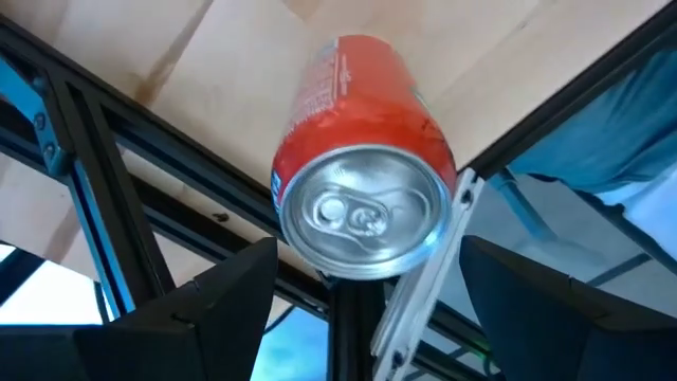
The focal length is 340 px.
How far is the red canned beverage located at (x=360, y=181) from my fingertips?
About 2.4 cm.
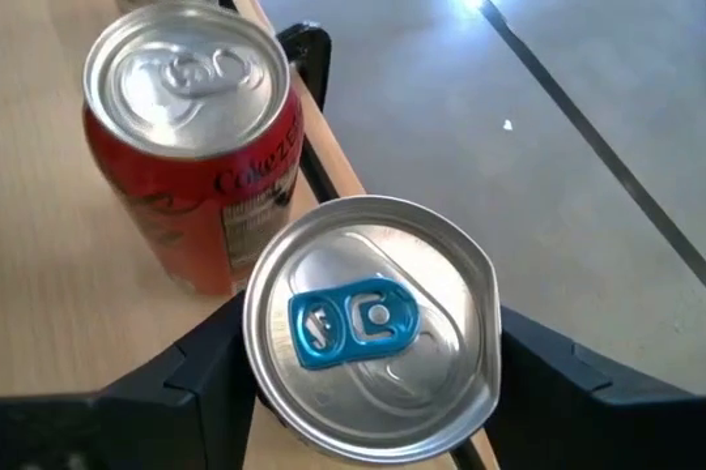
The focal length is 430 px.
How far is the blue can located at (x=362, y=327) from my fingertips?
About 2.9 cm.
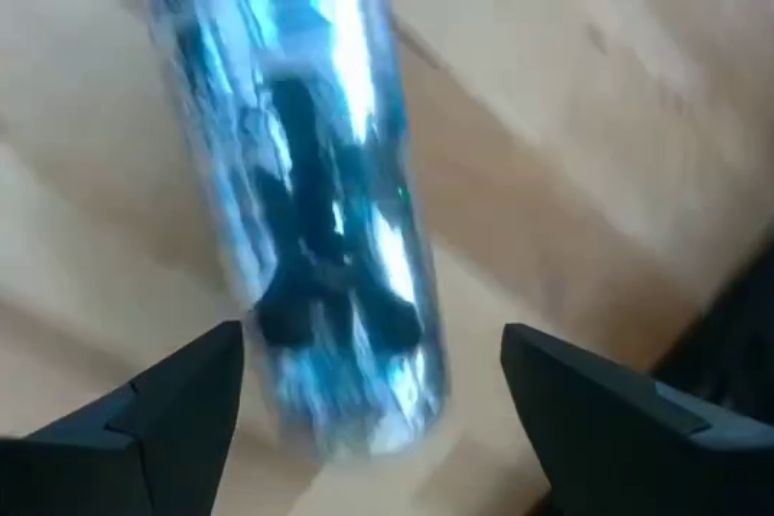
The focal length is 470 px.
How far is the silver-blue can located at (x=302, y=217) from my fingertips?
About 3.5 cm.
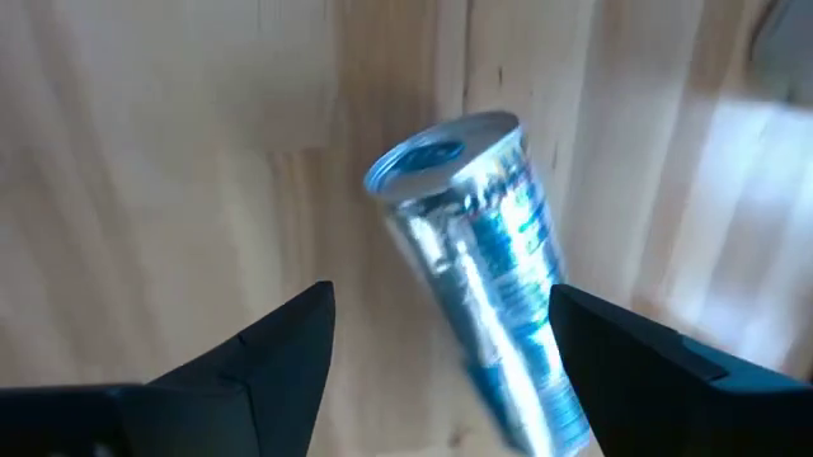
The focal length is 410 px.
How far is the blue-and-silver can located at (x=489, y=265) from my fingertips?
About 1.5 cm.
